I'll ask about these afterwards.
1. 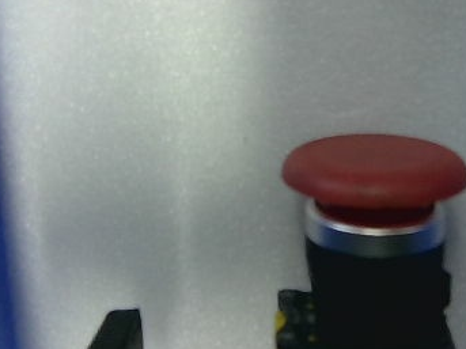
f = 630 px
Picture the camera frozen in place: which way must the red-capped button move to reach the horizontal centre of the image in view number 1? Left.
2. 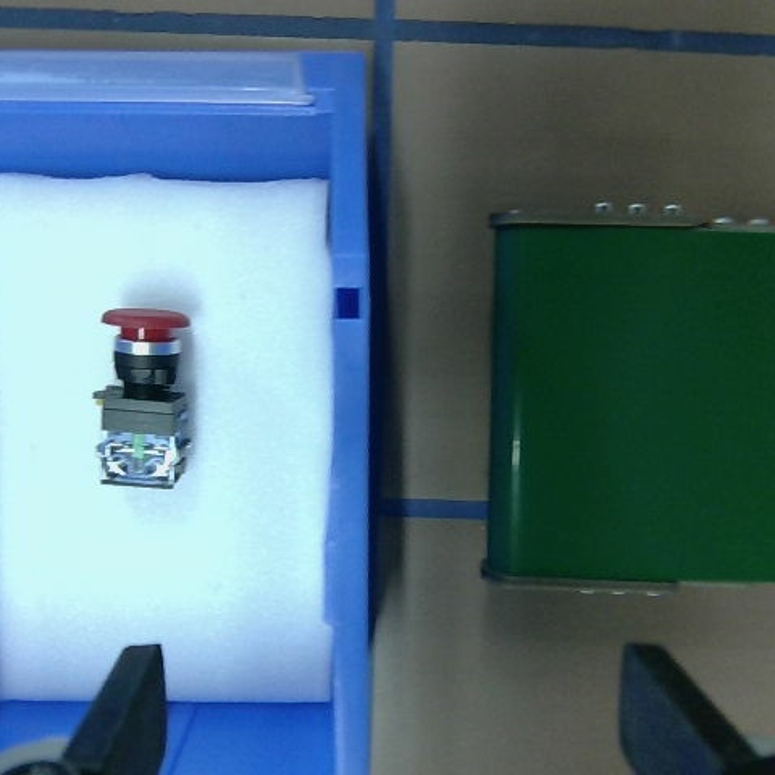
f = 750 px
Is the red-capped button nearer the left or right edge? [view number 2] Left.
